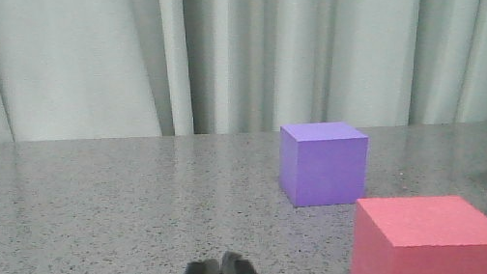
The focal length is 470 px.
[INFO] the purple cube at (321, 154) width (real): 3.0 inches
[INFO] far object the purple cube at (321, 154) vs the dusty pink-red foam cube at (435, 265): the purple cube
